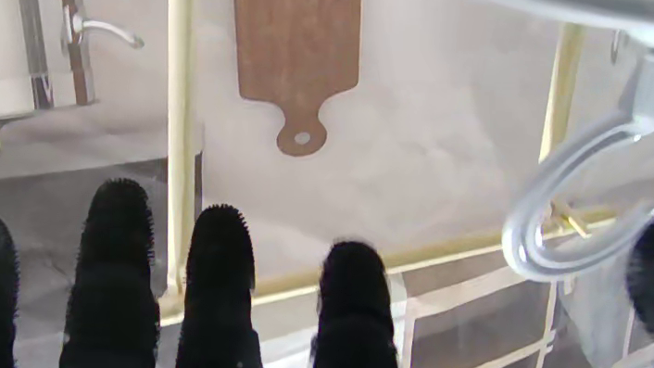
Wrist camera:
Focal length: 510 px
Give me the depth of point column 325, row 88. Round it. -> It's 58 cm away.
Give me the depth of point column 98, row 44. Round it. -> It's 44 cm away.
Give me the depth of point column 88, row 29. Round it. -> It's 44 cm away.
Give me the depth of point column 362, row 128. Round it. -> It's 62 cm away.
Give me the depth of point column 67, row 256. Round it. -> It's 47 cm away.
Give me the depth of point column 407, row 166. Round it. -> It's 68 cm away.
